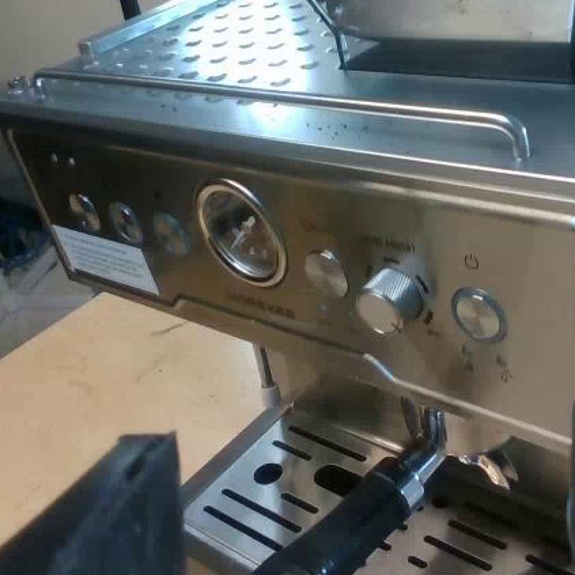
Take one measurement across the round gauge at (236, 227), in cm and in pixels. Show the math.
Real span ~ 4.3 cm
Edges: (211, 185), (270, 284)
Span in the image = sqrt((270 - 211)**2 + (284 - 185)**2) = 115 px
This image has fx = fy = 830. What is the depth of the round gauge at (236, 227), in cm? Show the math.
Depth = focal length * real span / span in the image = 830 * 4.3 / 115 = 31.0 cm
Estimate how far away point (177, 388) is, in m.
0.729
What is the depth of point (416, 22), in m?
0.289
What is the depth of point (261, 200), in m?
0.291
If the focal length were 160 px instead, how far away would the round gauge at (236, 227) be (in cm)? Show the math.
Depth = focal length * real span / span in the image = 160 * 4.3 / 115 = 6.0 cm
